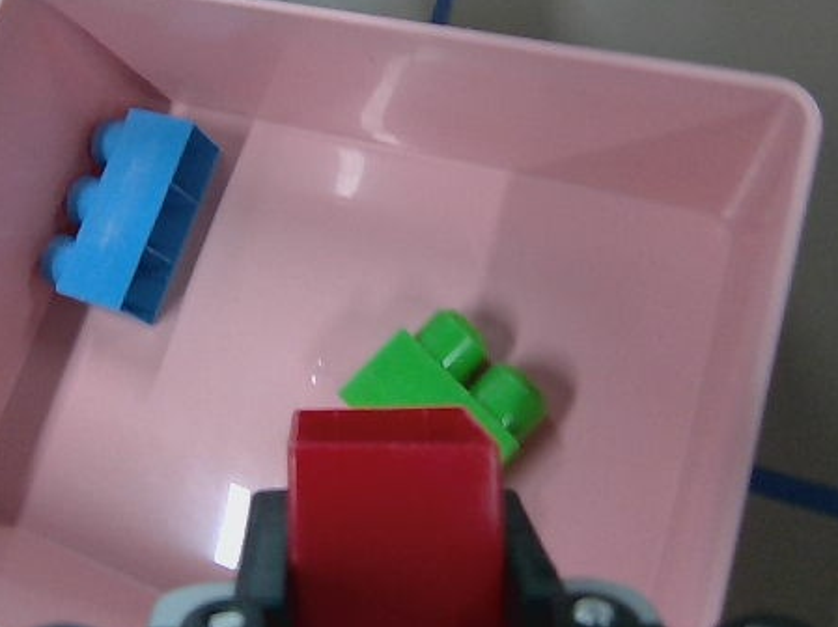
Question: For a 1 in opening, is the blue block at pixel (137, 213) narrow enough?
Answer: no

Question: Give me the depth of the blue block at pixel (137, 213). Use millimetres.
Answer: 402 mm

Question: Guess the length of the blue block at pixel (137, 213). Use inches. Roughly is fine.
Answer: 4 in

